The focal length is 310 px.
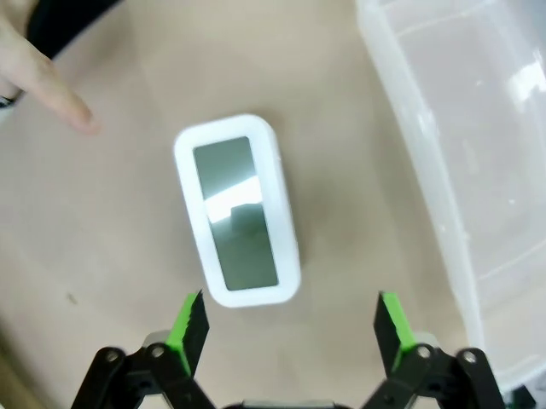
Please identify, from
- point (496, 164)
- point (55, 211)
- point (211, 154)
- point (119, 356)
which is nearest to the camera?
point (119, 356)

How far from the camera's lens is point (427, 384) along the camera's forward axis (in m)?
0.083

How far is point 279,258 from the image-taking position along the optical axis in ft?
0.709

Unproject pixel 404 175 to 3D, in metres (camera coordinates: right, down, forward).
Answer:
(0.108, -0.030, 0.238)

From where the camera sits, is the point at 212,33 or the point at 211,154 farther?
the point at 212,33

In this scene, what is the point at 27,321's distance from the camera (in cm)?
33.4

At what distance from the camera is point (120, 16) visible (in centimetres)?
22.5

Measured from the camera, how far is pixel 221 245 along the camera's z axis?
0.218m

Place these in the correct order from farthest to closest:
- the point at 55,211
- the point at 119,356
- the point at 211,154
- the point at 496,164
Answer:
the point at 55,211, the point at 496,164, the point at 211,154, the point at 119,356

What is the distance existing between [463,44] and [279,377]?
14.68 inches

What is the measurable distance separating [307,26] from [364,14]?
50 mm

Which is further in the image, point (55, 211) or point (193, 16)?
point (55, 211)

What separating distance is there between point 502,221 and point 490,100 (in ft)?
0.365

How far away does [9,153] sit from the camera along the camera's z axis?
0.271m

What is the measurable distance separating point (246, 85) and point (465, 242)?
236mm

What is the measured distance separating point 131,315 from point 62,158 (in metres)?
0.184

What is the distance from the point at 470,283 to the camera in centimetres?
25.2

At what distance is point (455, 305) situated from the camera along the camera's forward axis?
260 millimetres

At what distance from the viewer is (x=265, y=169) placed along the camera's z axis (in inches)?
7.96

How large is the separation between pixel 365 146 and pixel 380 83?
2.08 inches

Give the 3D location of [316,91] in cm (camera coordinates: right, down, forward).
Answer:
(3.4, -9.5, 23.0)

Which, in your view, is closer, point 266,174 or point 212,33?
point 266,174

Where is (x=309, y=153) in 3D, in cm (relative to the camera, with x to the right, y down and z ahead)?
(2.9, -4.6, 24.2)
